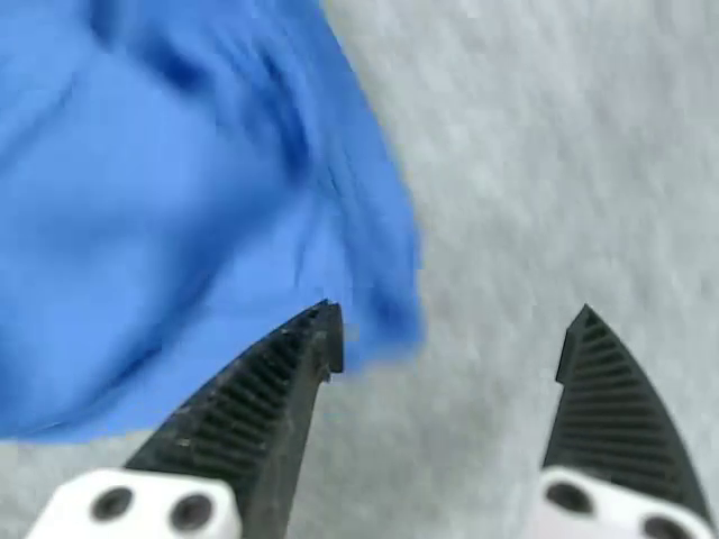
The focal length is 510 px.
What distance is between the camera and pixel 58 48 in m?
0.14

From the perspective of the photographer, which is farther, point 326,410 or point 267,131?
point 326,410

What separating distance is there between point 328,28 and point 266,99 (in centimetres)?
2.9

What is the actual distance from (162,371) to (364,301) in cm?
7.5

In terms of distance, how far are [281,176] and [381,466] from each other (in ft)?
0.42

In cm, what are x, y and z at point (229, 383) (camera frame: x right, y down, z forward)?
(-2.5, 2.5, 10.2)

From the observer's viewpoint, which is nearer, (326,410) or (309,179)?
(309,179)

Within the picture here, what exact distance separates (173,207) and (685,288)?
208 millimetres

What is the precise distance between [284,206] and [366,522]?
0.473 ft

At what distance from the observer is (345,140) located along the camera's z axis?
16.8cm

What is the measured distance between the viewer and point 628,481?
7.7 centimetres

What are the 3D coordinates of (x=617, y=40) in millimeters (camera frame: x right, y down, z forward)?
(92, -77, 178)

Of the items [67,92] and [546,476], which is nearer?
[546,476]

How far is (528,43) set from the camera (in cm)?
17.2

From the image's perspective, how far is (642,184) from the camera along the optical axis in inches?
7.78

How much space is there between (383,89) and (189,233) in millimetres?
79

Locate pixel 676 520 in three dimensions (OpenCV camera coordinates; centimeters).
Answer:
(4.3, 3.4, 6.7)

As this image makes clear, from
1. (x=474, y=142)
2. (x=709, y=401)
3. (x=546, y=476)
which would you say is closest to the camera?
(x=546, y=476)

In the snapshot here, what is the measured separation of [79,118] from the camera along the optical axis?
15.1cm

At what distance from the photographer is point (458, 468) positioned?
22.3cm

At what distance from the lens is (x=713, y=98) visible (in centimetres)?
19.3

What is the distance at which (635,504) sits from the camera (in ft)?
0.23

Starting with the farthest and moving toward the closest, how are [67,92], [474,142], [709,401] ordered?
[709,401] → [474,142] → [67,92]
